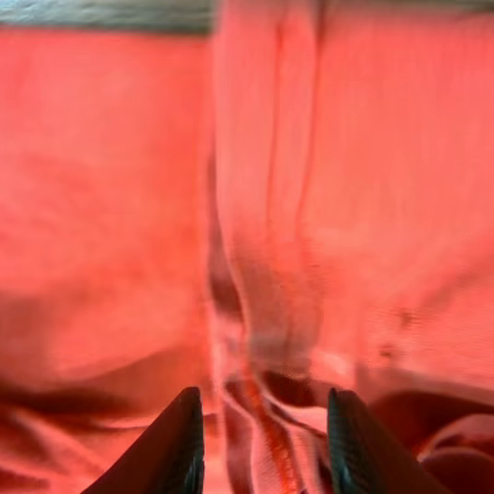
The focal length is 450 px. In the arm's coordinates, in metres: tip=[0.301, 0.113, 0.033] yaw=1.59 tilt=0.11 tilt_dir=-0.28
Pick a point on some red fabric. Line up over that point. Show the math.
Red fabric: at (464, 190)
Spot straight below the gripper: (277, 355)
Gap right in the picture ≈ 0.039 m
Gap up in the picture ≈ 0.041 m
Picture right, in the arm's axes = (cos(yaw), sin(yaw)) = (cos(1.59), sin(1.59)) = (-0.019, 1.000)
Picture up, in the arm's axes = (-sin(yaw), cos(yaw)) = (-1.000, -0.019)
Move = gap right * picture right + gap up * picture up = 0.039 * (-0.019, 1.000) + 0.041 * (-1.000, -0.019) = (-0.042, 0.038) m
Target = tip + move = (0.301, 0.113) + (-0.042, 0.038) = (0.259, 0.151) m
Length of the move = sqrt((-0.042)^2 + 0.038^2) = 0.057 m
Lined up already (within 0.02 m)? 0.057 >= 0.02, so no
